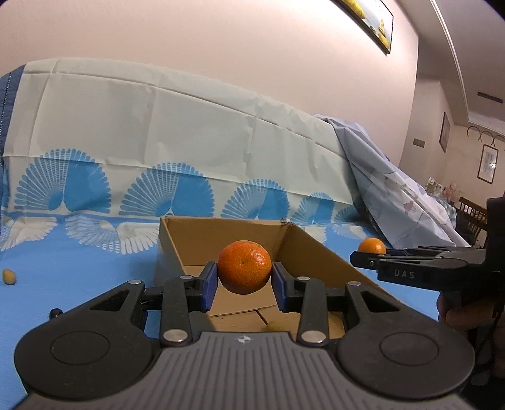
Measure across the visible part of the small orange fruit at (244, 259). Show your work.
Physical size ~ 3.5 cm
Edges: (244, 240), (244, 294)
Apparent size = 294 - 240 = 54 px
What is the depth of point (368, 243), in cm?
25.7
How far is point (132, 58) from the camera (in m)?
0.57
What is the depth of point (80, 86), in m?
0.42
